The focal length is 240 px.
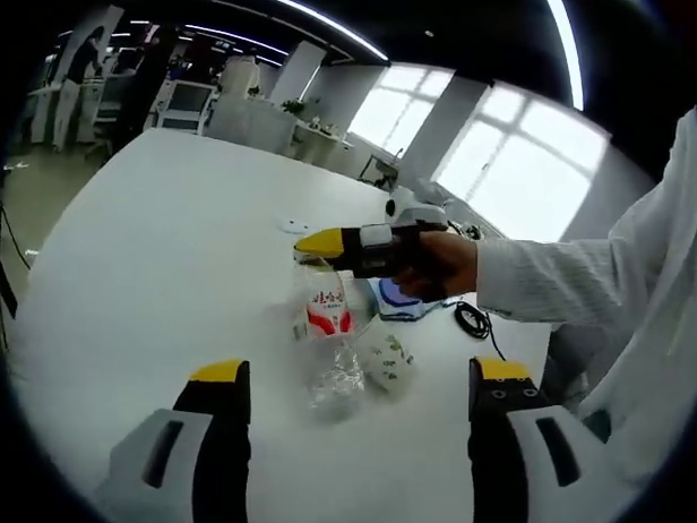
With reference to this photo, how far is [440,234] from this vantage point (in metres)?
0.26

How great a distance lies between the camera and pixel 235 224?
0.39 metres

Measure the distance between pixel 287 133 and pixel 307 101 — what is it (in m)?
5.86

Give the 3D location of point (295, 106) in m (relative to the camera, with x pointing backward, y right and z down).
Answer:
(-2.918, -0.800, -2.255)

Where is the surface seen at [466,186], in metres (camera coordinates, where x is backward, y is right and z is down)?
(-2.503, 1.404, -0.900)

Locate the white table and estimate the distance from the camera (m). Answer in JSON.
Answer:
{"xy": [161, 249], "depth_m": 0.255}

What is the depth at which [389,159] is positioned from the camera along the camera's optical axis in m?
3.38

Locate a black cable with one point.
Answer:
[476,322]

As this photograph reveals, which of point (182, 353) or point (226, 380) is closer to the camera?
point (226, 380)

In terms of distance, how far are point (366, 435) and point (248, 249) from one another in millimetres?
307

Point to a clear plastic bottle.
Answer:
(329, 340)

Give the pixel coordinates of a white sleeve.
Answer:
(579, 284)

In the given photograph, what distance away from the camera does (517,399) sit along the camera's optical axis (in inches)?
2.51

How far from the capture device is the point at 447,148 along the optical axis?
8.599 feet

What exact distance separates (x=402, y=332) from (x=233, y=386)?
0.33 metres

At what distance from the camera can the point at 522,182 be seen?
6.452ft

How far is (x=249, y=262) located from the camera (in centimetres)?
33.5

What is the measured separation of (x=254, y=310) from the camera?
0.27 metres

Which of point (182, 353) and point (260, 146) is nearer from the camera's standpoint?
point (182, 353)

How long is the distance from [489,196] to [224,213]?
269.4cm

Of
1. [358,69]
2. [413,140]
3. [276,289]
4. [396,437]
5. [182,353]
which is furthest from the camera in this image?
[358,69]
